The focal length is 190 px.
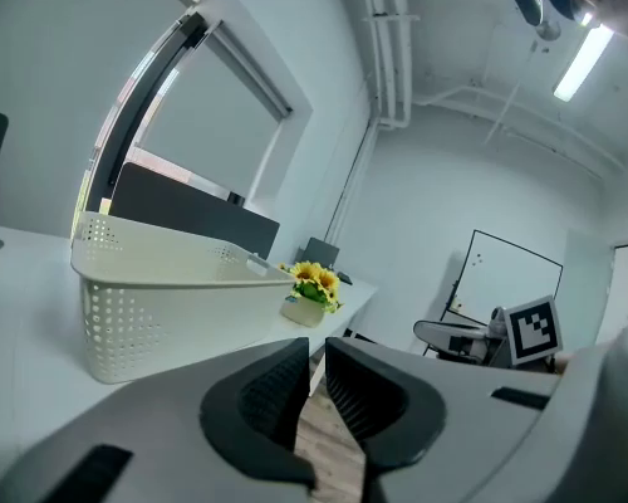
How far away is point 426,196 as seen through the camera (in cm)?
202.8

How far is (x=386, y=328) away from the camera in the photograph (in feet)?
6.897

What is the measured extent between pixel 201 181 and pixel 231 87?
514mm

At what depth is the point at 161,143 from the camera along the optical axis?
583 mm

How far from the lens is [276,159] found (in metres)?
1.094

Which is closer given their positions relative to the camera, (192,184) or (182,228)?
(182,228)

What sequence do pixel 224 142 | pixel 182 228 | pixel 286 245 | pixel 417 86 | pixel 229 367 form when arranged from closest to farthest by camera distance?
pixel 229 367, pixel 182 228, pixel 224 142, pixel 286 245, pixel 417 86

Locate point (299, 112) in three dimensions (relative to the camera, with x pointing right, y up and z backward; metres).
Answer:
(-0.094, 0.905, -1.070)

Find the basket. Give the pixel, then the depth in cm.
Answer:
(152, 302), 14.4 cm

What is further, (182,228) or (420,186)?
(420,186)

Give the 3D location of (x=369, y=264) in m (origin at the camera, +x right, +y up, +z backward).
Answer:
(0.659, -0.158, -2.196)

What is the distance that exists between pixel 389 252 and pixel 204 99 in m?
2.146

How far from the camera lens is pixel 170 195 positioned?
1.644 ft

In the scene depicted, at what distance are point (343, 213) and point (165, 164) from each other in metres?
1.665

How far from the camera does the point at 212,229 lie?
2.279ft

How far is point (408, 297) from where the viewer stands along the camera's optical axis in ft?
6.721

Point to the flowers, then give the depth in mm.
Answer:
[317,283], 491 mm

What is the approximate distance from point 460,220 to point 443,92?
60.11 inches

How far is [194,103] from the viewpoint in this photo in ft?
2.017
